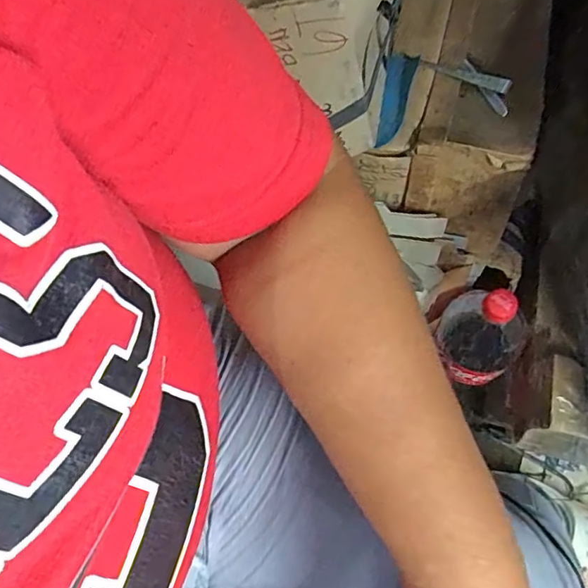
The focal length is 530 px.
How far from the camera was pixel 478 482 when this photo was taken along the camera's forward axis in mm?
216

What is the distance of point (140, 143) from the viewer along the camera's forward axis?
0.584 ft

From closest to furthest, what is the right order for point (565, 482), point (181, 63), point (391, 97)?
1. point (181, 63)
2. point (391, 97)
3. point (565, 482)

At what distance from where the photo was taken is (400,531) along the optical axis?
0.21 m

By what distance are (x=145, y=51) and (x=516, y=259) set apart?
1.806ft

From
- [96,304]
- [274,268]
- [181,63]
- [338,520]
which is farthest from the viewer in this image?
[338,520]

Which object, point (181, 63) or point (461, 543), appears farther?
point (461, 543)

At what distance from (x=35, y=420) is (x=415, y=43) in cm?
56.4

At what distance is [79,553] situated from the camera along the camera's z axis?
15.1cm

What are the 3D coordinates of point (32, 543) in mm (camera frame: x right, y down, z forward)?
(-69, 66, 142)

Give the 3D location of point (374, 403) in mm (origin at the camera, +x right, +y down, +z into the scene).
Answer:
(33, 44, 216)

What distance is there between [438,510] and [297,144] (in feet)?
0.51

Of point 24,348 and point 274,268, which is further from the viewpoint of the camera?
point 274,268

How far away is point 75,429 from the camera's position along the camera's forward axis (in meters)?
0.14

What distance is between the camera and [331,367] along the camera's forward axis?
221 mm

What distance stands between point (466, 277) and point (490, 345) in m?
0.08

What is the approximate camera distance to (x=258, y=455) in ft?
0.98

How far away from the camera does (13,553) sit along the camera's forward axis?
0.455 feet

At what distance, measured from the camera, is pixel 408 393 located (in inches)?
8.49

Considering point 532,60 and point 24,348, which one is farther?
point 532,60

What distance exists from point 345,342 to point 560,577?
219mm

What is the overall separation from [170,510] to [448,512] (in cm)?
10.8

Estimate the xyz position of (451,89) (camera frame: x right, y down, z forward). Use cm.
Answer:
(15.9, -20.6, 53.5)
